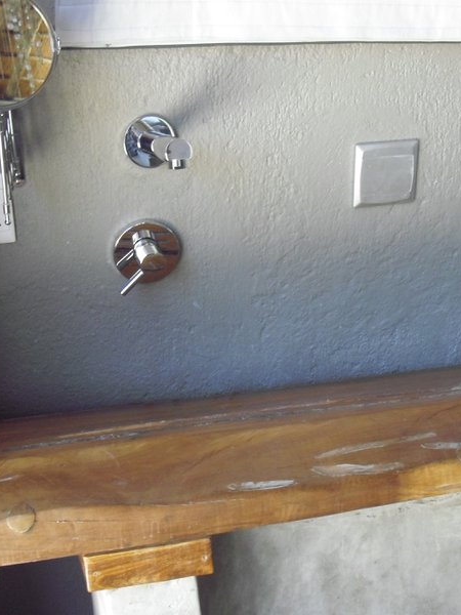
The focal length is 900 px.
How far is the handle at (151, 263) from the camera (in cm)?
152.4
